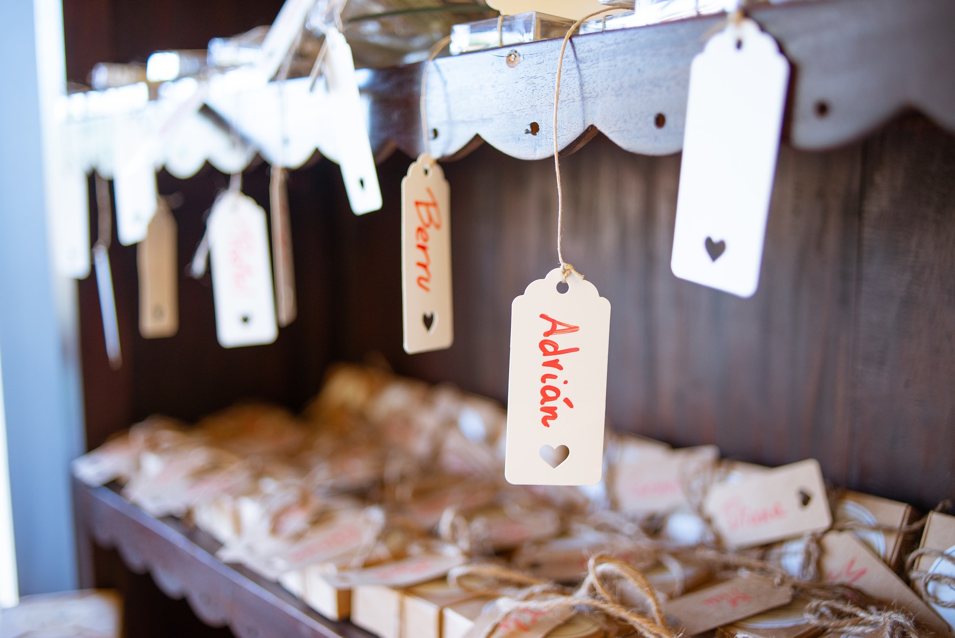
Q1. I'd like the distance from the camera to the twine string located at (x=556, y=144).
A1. approximately 47.6cm

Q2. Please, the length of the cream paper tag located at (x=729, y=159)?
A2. approximately 9.9cm

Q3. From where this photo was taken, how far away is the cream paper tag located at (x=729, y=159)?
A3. approximately 41.6cm

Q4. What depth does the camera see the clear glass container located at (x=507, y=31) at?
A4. approximately 51.4cm

